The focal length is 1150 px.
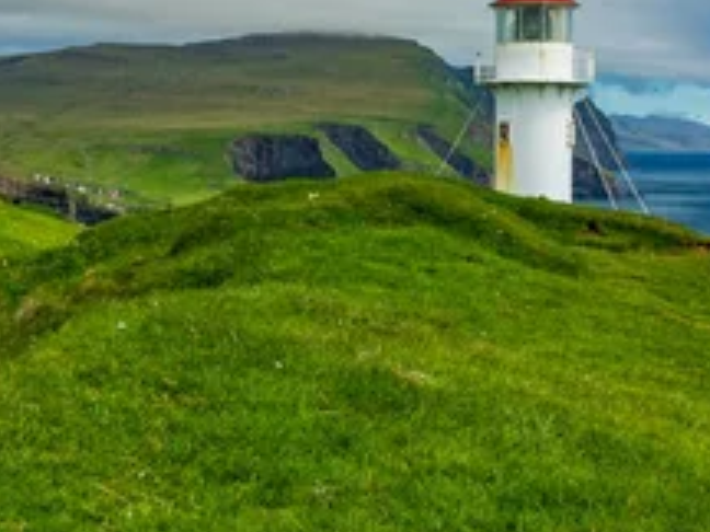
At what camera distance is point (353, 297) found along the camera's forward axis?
23604 millimetres

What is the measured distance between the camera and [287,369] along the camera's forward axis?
17475 mm

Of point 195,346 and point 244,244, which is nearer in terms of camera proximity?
point 195,346

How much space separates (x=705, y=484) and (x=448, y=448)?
141 inches

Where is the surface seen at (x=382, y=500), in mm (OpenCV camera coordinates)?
(343, 2857, 14401)

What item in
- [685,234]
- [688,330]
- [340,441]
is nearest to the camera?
[340,441]

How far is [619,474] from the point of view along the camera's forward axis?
15832mm

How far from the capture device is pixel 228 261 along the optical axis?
2584 cm

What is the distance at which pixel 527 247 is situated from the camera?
3114 cm

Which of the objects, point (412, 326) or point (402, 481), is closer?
point (402, 481)

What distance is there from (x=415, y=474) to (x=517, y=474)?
1.35 m

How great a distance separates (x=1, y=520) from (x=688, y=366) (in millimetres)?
15566

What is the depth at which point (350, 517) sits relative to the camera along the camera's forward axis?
1392 cm

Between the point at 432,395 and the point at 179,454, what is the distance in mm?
4106

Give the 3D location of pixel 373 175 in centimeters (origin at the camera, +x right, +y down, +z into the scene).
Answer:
(55, -274, 3449)

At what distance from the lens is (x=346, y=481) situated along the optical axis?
579 inches

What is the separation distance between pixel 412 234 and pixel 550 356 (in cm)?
813

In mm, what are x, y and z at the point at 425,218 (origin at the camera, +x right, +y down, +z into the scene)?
(1953, -1331, 31657)

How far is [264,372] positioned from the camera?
56.7 feet

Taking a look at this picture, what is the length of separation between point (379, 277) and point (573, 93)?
23743mm

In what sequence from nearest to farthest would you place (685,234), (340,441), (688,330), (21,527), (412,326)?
(21,527) → (340,441) → (412,326) → (688,330) → (685,234)

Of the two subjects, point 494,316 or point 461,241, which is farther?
point 461,241

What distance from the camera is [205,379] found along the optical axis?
16.9m
